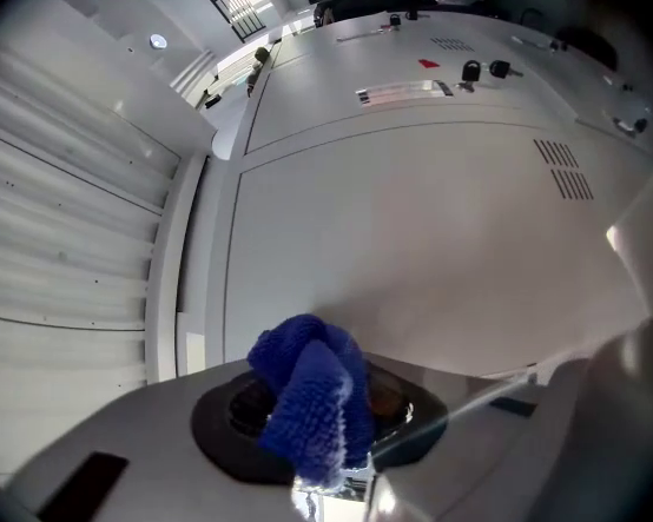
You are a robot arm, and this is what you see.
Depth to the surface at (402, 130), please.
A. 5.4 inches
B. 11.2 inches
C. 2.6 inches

A

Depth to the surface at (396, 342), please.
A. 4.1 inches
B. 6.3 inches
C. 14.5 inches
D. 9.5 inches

A

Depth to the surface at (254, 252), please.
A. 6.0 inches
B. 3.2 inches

A

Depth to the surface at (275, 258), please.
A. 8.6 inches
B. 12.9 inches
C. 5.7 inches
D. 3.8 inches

C

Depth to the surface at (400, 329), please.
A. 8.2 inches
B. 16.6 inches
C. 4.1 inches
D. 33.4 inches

C

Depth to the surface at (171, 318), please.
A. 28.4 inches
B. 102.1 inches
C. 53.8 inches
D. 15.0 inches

A

